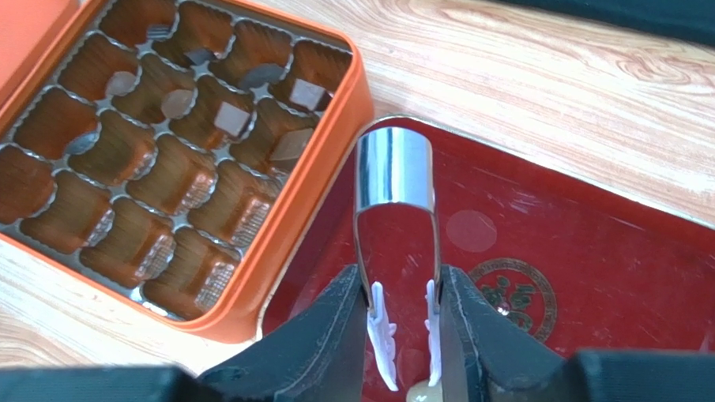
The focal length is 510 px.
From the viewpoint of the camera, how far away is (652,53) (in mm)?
323

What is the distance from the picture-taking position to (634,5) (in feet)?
1.073

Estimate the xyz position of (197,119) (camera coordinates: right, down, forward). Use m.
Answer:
(-0.094, -0.048, 0.314)

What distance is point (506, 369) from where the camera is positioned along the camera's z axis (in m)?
0.073

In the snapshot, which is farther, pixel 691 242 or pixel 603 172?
pixel 603 172

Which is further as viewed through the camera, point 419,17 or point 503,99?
point 419,17

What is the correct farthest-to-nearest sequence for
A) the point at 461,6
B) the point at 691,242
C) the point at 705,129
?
the point at 461,6
the point at 705,129
the point at 691,242

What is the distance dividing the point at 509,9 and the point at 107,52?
0.271 m

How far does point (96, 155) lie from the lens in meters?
0.316

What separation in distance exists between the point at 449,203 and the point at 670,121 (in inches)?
5.86

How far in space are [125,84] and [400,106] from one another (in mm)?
179

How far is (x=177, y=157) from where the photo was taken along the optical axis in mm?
309

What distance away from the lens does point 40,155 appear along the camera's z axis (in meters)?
0.322

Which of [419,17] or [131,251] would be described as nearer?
[131,251]

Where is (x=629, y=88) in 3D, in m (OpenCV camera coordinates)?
(0.175, -0.072, 0.316)

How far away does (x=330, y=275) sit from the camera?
301 millimetres

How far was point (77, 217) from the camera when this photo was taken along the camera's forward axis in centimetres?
31.2

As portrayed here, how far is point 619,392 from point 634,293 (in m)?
0.276

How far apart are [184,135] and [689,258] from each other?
29.7 centimetres

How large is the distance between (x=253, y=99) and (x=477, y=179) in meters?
0.142

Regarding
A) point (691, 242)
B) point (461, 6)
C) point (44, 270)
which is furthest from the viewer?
point (461, 6)

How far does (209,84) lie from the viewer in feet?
1.032

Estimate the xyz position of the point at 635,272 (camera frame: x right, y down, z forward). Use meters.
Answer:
(0.156, 0.040, 0.271)
